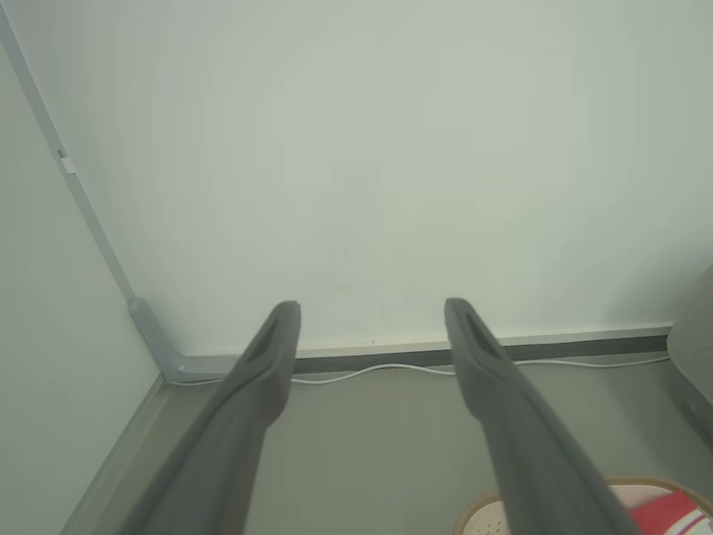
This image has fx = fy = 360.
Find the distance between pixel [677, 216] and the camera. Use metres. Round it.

around 0.58m

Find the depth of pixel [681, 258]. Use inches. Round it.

around 24in

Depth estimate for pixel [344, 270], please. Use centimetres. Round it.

around 67cm

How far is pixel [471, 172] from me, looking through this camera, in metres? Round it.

around 0.56m

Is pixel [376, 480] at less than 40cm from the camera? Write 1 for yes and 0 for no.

0

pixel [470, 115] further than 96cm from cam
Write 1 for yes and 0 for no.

0

